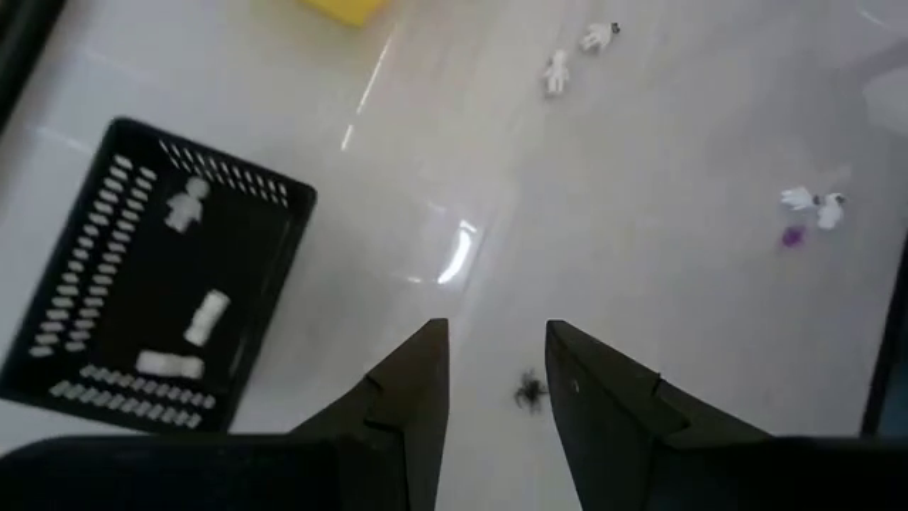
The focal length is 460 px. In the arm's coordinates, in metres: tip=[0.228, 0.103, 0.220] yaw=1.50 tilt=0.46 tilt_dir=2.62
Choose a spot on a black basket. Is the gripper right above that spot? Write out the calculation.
Black basket: pixel (156, 277)
Going straight down, the gripper lands at: (406, 307)
Error right in the picture ≈ -0.159 m
Error up in the picture ≈ 0.021 m
Picture right, in the arm's axes = (cos(yaw), sin(yaw)) = (cos(1.50), sin(1.50)) = (0.071, 0.997)
Picture up, in the arm's axes = (-sin(yaw), cos(yaw)) = (-0.997, 0.071)
Move = error right · picture right + error up · picture up = -0.159 · (0.071, 0.997) + 0.021 · (-0.997, 0.071) = (-0.032, -0.157) m
New position = tip + move = (0.228, 0.103) + (-0.032, -0.157) = (0.196, -0.054) m
Length of the move = √((-0.032)² + (-0.157)²) = 0.160 m
Lined up (within 0.02 m)? 0.160 ≥ 0.02, so no
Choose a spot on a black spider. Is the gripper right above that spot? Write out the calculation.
Black spider: pixel (531, 391)
Going straight down, the gripper lands at: (406, 307)
Error right in the picture ≈ 0.096 m
Error up in the picture ≈ -0.065 m
Picture right, in the arm's axes = (cos(yaw), sin(yaw)) = (cos(1.50), sin(1.50)) = (0.071, 0.997)
Picture up, in the arm's axes = (-sin(yaw), cos(yaw)) = (-0.997, 0.071)
Move = error right · picture right + error up · picture up = 0.096 · (0.071, 0.997) + (-0.065) · (-0.997, 0.071) = (0.072, 0.091) m
New position = tip + move = (0.228, 0.103) + (0.072, 0.091) = (0.300, 0.194) m
Length of the move = √(0.072² + 0.091²) = 0.116 m
Lined up (within 0.02 m)? 0.116 ≥ 0.02, so no
